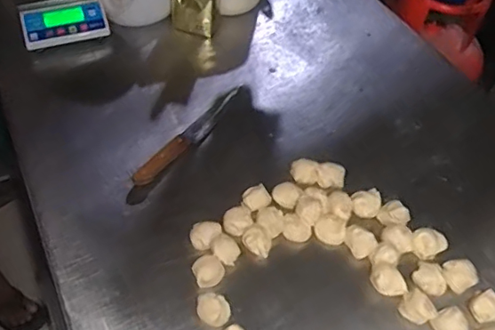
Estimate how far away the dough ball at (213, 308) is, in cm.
71.6
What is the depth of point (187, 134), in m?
0.94
